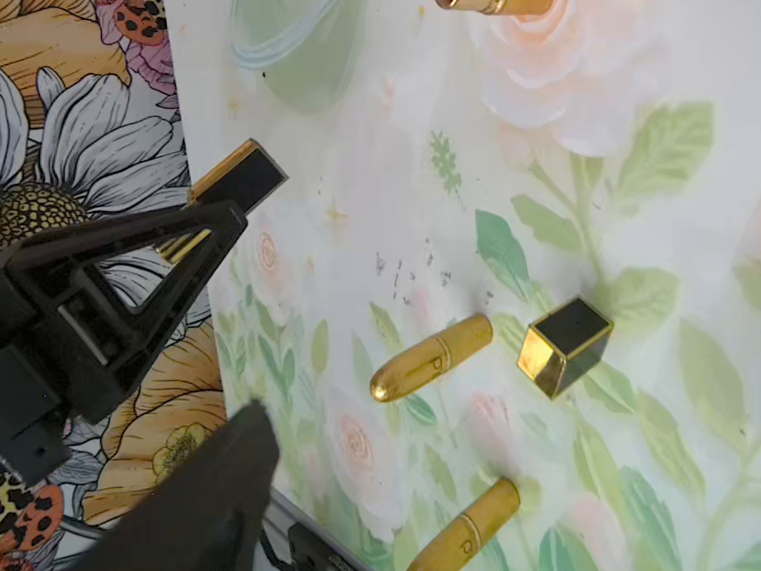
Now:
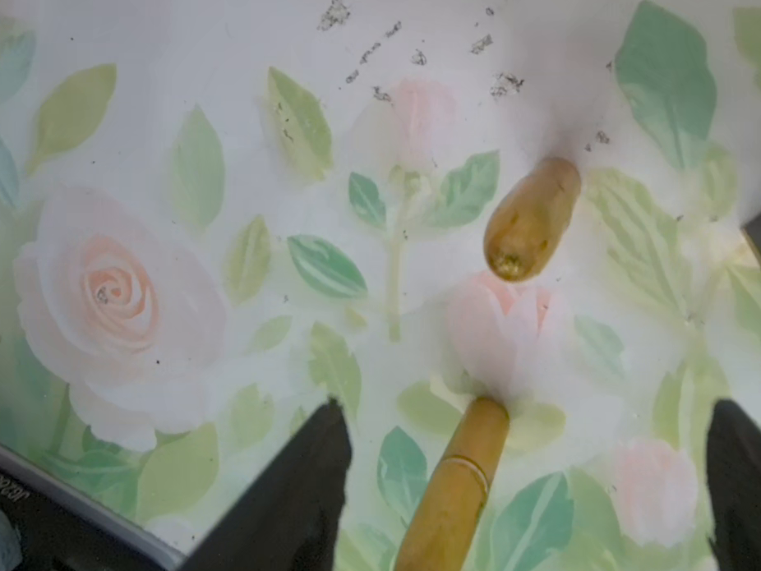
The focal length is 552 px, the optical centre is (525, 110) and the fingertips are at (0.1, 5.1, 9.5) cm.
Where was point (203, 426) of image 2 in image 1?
[406, 522]
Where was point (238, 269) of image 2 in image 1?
[390, 418]
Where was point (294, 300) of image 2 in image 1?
[413, 431]
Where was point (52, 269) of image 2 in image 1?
[335, 437]
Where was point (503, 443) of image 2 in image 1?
[517, 508]
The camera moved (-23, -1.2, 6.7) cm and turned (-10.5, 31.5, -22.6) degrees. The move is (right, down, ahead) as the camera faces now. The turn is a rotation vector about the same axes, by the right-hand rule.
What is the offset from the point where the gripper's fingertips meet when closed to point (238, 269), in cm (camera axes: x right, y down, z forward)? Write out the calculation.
Same point in image 1: (390, 418)
Lens distortion: small
Without the rotation = (390, 418) rotated by (10.5, -31.5, 22.6) degrees = (-138, 227)
Shift in x = -138 - 238 = -376 px
Pixels from centre = -138 - 525 = -663 px
Depth = (focal length * move right - pixels from centre * move ahead) / shift = (552 * (-23) - (-663) * 6.7) / (-376) = (-12696 - (-4442.1)) / (-376) = -8253.9 / (-376) = 22.0 cm
Right of the camera ~ -11.4 cm
Down from the camera ~ 5.9 cm
Offset = (right, down, depth) - fingertips = (-11.4, 5.9, 22.0) - (0.1, 5.1, 9.5) = (-11.5, 0.8, 12.5) cm
Between the fingers? no
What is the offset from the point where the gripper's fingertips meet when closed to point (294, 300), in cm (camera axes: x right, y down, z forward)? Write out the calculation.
Same point in image 1: (413, 431)
Lens distortion: small
Without the rotation = (413, 431) rotated by (10.5, -31.5, 22.6) degrees = (-100, 248)
Shift in x = -100 - 294 = -394 px
Pixels from centre = -100 - 525 = -625 px
Depth = (focal length * move right - pixels from centre * move ahead) / shift = (552 * (-23) - (-625) * 6.7) / (-394) = (-12696 - (-4187.5)) / (-394) = -8508.5 / (-394) = 21.6 cm
Right of the camera ~ -9.0 cm
Down from the camera ~ 6.9 cm
Offset = (right, down, depth) - fingertips = (-9.0, 6.9, 21.6) - (0.1, 5.1, 9.5) = (-9.1, 1.8, 12.1) cm
Between the fingers? no
